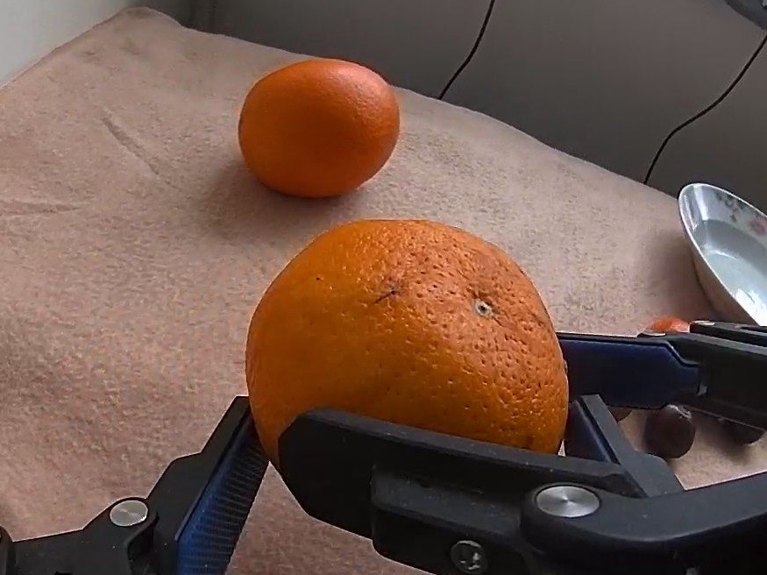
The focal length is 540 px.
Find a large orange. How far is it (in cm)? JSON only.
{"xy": [392, 319], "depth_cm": 8.8}
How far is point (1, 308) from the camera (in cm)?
14.4
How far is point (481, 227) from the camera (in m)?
0.274
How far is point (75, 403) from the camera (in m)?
0.137
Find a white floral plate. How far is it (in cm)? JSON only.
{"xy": [757, 276], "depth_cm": 34.9}
